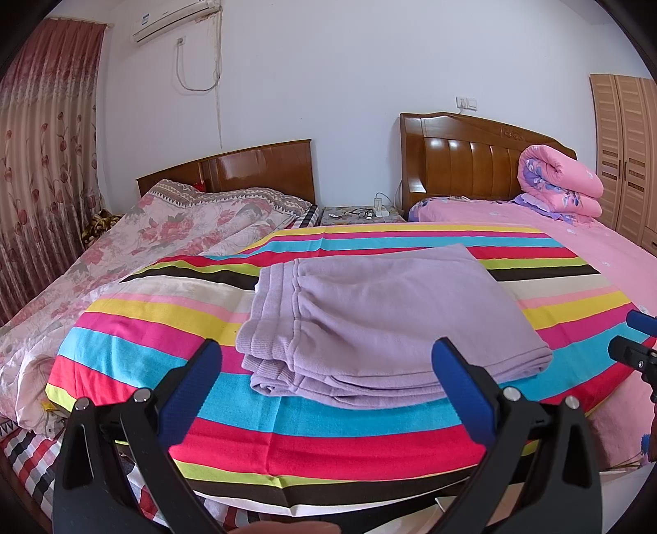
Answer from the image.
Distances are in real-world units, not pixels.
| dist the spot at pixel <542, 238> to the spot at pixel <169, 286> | 929 mm |
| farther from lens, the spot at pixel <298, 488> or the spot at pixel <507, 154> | the spot at pixel <507, 154> |
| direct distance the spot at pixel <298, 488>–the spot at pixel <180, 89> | 2254 mm |
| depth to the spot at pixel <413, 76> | 1293 mm |
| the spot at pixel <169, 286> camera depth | 392 mm |
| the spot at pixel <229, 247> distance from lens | 1015 mm |
